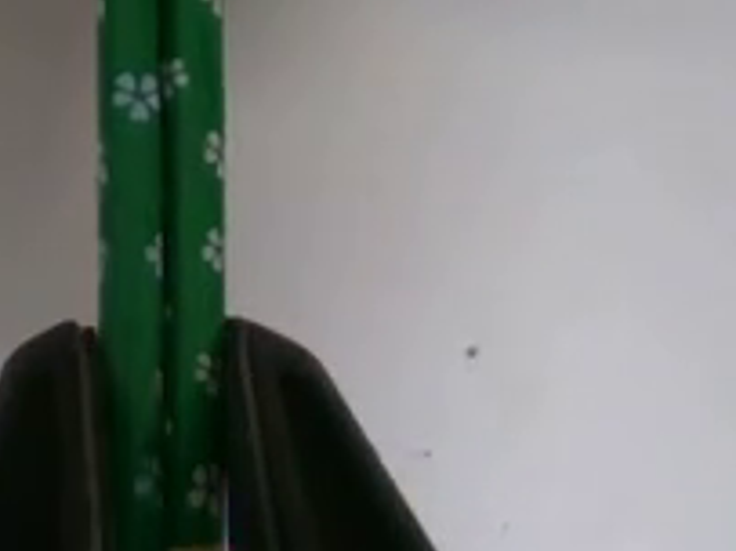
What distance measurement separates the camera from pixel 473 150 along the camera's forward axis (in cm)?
21.3

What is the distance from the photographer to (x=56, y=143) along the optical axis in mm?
194

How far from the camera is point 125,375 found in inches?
4.53

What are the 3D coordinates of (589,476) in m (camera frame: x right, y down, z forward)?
(0.039, 0.038, 0.232)

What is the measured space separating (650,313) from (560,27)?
2.09 inches

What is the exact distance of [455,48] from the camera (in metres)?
0.210

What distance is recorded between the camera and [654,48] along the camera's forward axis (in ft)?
0.716

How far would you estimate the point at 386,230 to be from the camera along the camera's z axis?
212 millimetres

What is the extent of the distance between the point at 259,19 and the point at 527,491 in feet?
0.324

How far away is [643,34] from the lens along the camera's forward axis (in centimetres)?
21.7

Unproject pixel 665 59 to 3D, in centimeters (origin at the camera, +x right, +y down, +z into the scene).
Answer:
(4.7, -3.5, 21.9)

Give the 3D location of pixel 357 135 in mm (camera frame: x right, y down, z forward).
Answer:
(-3, -23, 207)

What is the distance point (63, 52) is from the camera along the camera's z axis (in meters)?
0.191

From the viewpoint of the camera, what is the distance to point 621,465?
233 millimetres
